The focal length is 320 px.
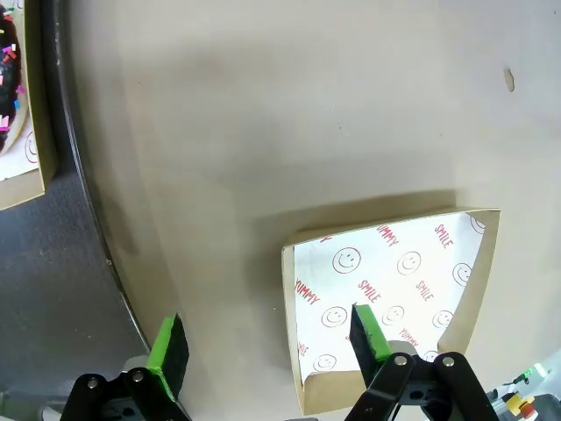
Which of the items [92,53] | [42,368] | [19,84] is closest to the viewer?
[19,84]

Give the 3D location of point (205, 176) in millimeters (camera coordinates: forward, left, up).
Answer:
(159, 38, 20)

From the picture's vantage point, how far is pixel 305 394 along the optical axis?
20.8 cm

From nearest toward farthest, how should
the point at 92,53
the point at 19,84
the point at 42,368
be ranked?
the point at 19,84 < the point at 92,53 < the point at 42,368

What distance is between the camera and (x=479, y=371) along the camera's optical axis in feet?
0.859

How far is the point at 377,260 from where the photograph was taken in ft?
0.621

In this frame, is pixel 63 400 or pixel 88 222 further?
pixel 63 400

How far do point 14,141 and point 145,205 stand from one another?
91 mm

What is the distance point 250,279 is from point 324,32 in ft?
0.467

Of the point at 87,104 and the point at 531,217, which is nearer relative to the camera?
the point at 87,104

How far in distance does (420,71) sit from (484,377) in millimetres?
325

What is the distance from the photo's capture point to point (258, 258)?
7.11 inches

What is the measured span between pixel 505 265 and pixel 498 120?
0.389 feet

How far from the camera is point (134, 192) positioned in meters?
0.157

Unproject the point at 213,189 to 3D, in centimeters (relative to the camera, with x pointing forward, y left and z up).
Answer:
(16.2, 3.5, 1.3)

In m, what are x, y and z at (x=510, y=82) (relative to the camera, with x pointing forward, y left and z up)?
(0.157, -0.153, 0.088)

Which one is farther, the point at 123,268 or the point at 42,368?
the point at 42,368

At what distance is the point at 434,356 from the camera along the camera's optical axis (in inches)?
9.10

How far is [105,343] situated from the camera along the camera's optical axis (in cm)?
19.0

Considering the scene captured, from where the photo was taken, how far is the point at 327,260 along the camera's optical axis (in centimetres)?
18.5

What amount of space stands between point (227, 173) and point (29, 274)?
6.12 inches

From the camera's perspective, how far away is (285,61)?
143 millimetres

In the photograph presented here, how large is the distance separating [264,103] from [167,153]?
54 mm
